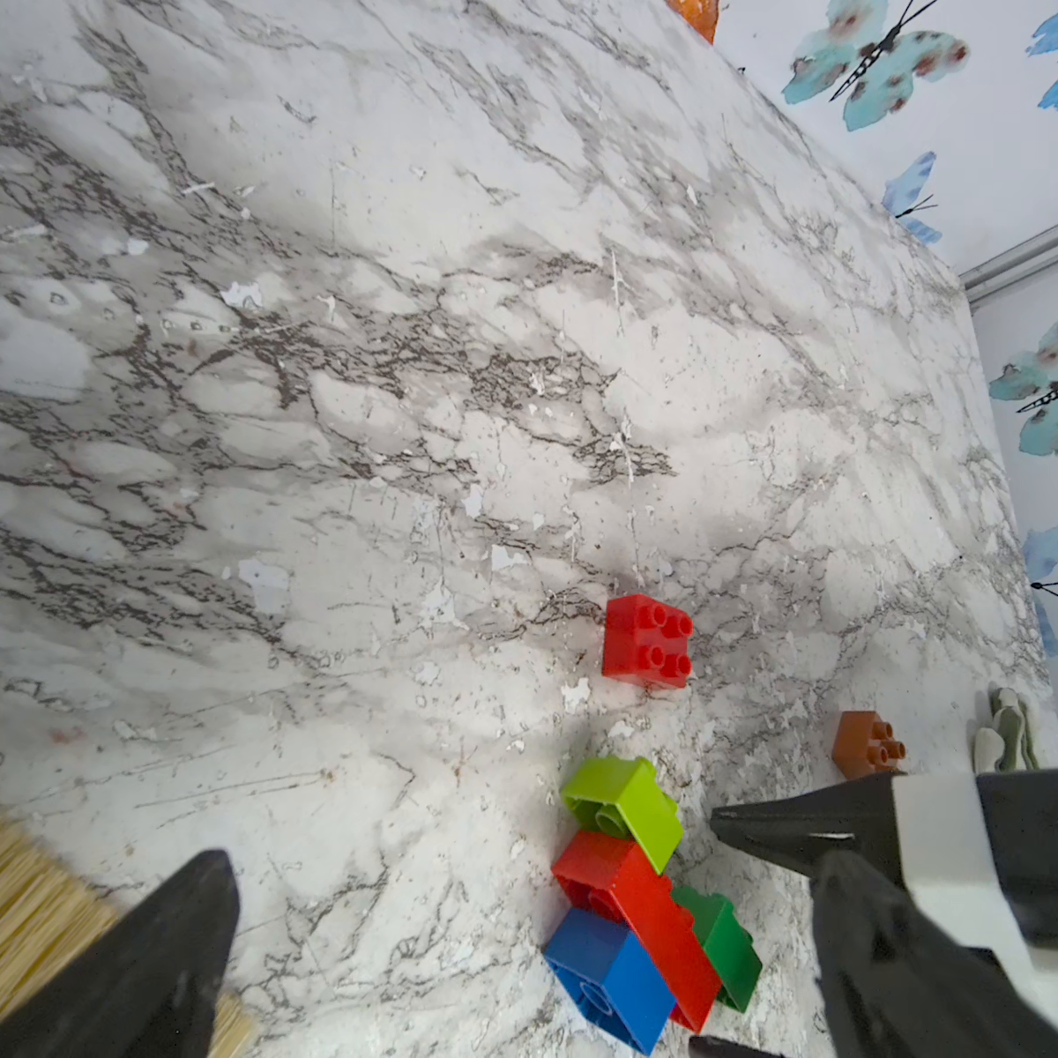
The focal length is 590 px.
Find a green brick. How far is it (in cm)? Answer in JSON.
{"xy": [615, 799], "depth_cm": 20.2}
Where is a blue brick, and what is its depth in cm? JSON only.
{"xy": [598, 960], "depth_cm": 19.3}
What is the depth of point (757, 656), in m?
0.316
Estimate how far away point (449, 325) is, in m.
0.241
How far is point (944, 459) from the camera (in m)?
0.540
